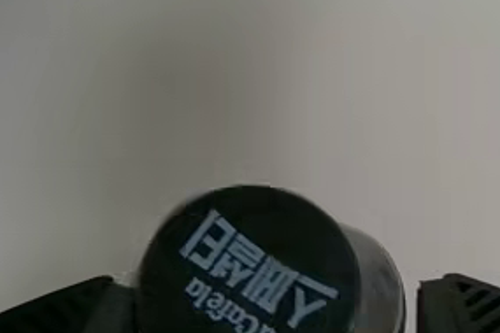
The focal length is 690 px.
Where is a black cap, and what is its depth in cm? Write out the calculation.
Location: (250, 283)
Edges: (139, 293), (358, 293)
Span in pixels = 358 − 139 = 219 px
Real span ≈ 3.7 cm
Depth = focal length × real span / span in pixels = 690 × 3.7 / 219 = 11.7 cm
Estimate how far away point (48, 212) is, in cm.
28.6
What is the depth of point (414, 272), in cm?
28.7
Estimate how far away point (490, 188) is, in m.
0.299
